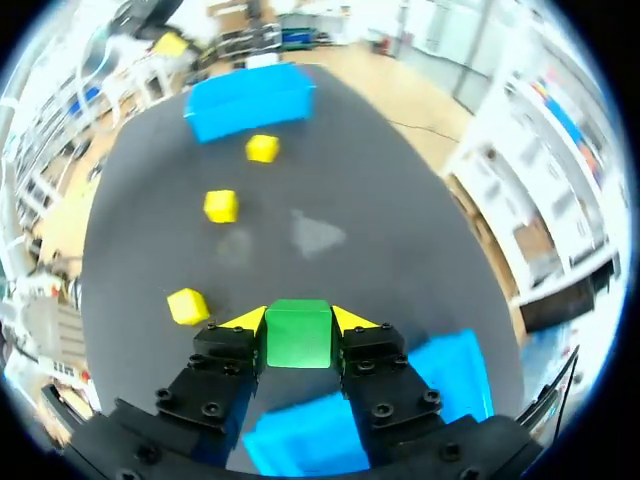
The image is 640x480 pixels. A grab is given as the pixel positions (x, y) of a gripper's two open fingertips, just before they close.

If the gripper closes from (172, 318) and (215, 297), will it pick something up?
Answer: Yes

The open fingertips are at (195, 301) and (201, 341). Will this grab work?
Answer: No

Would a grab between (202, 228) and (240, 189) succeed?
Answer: Yes

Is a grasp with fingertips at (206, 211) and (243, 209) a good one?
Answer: Yes

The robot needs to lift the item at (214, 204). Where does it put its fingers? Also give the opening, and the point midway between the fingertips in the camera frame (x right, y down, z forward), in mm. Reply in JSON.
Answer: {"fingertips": [[223, 233], [230, 189]], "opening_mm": 69, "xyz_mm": [-107, -31, 268]}

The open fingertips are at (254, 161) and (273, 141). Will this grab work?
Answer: Yes

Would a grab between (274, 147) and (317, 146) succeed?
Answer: No

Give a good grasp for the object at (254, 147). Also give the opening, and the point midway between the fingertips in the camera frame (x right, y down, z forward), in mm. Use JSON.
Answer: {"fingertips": [[241, 155], [284, 153]], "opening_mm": 70, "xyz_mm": [-69, -124, 314]}

